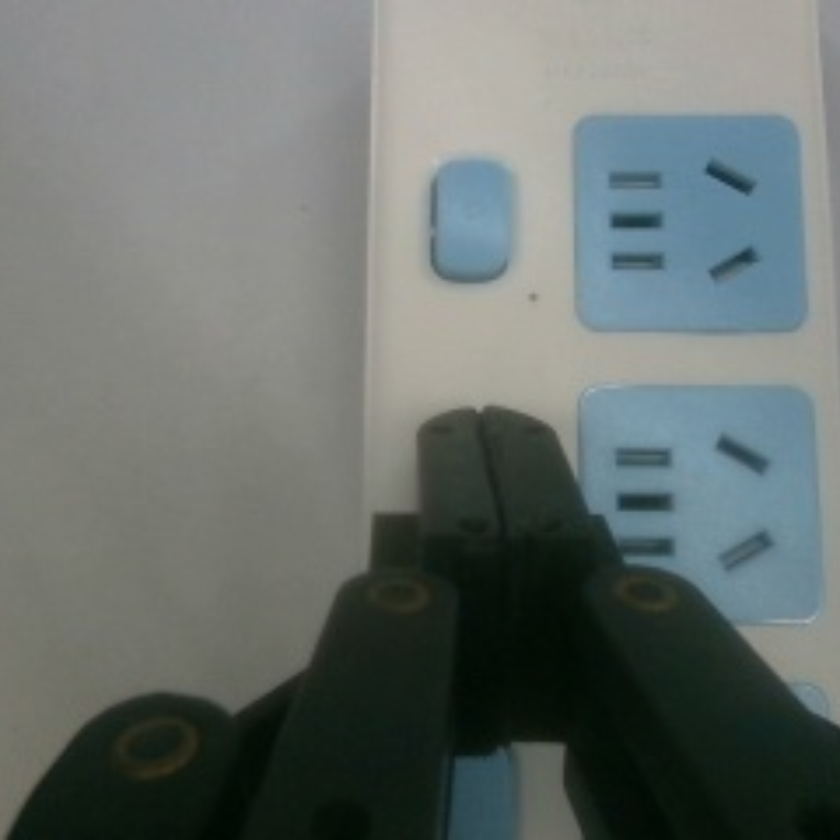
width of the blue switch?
1.2 cm
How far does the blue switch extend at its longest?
1.9 cm
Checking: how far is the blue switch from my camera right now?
11.5 cm
